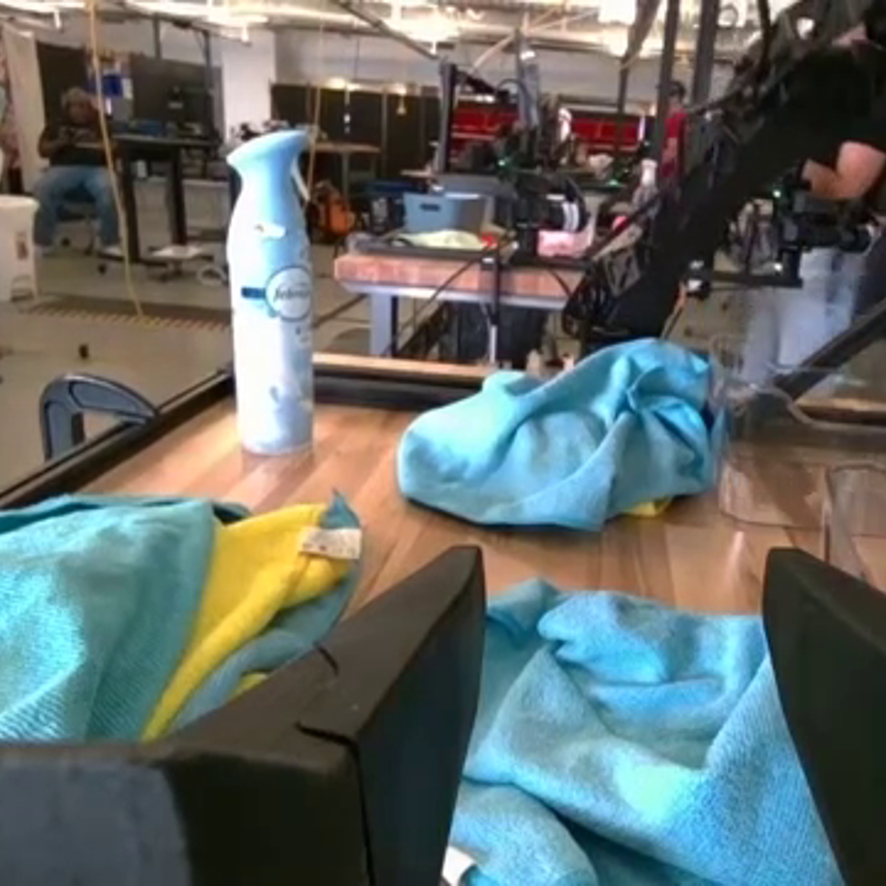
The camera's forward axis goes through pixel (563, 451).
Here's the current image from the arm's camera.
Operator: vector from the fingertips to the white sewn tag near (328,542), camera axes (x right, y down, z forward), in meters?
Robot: (-0.137, 0.031, 0.323)
